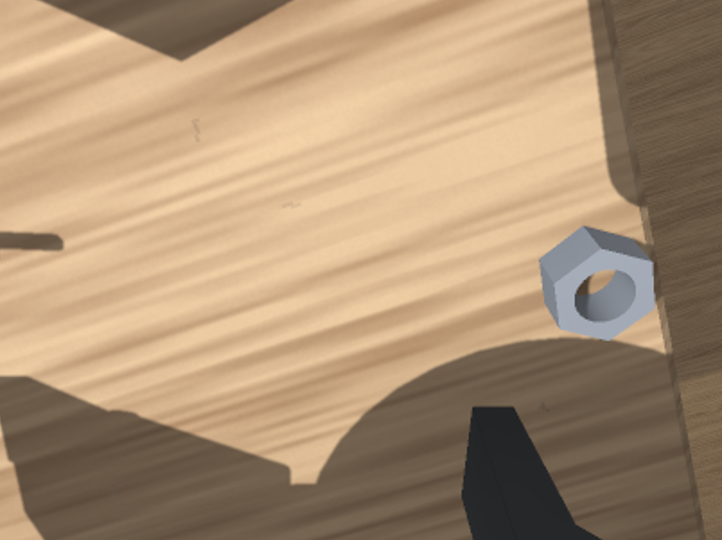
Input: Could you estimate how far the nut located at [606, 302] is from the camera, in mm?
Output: 136 mm
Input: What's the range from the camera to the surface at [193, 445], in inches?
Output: 5.9 in
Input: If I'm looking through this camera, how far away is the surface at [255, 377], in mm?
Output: 142 mm
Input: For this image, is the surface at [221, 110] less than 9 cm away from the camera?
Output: no
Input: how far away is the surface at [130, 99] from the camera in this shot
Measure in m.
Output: 0.114 m
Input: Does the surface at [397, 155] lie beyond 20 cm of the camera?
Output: no
